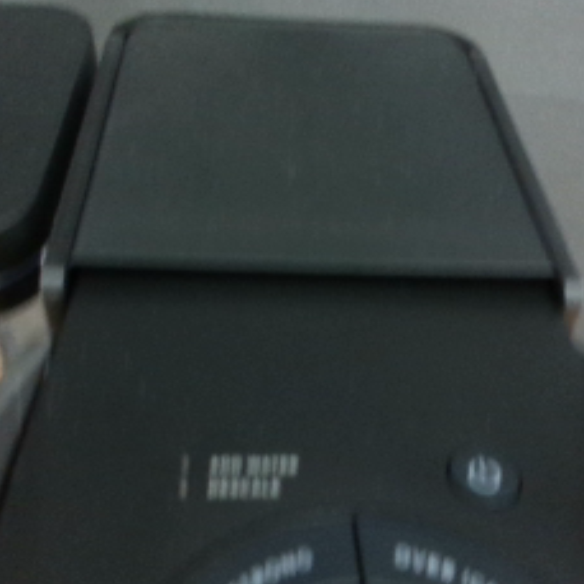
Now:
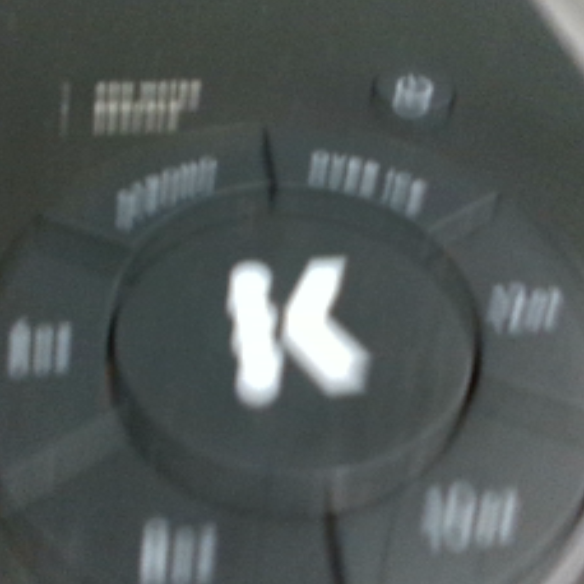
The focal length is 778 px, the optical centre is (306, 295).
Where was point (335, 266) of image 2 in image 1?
out of view
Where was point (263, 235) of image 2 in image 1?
out of view
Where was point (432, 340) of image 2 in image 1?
out of view
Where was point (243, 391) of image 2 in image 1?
out of view
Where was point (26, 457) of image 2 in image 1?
out of view
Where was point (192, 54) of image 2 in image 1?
[290, 431]
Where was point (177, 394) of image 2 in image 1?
out of view
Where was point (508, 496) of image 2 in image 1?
out of view
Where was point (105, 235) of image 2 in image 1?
out of view
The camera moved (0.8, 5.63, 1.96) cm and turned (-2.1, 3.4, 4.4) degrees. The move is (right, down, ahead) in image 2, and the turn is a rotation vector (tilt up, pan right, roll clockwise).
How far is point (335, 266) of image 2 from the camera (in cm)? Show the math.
In image 1: out of view, so can't triangulate
Estimated depth: about 9.1 cm
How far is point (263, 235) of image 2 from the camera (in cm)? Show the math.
In image 1: out of view, so can't triangulate
Estimated depth: about 9.3 cm
